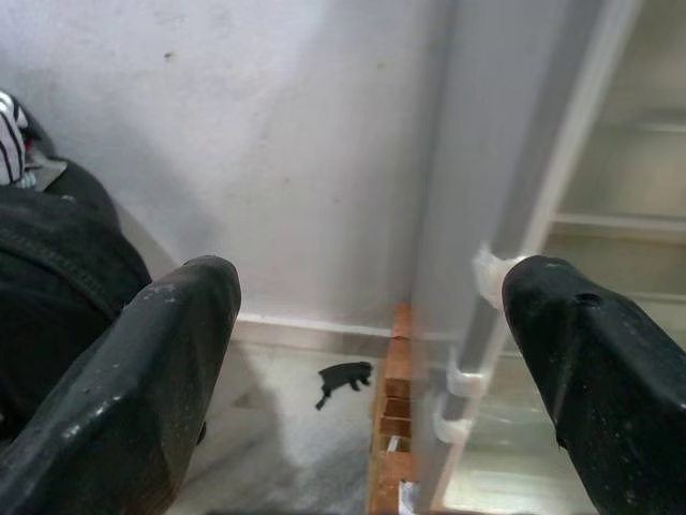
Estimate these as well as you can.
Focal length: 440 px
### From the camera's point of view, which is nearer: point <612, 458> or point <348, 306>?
point <612, 458>

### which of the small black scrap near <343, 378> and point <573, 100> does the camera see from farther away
small black scrap near <343, 378>

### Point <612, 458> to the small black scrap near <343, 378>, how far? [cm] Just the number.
94.5

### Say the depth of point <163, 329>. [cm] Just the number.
6.5

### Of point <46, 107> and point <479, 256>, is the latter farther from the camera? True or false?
false

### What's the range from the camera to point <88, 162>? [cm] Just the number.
78.6

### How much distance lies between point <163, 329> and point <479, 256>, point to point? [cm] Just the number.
28.5

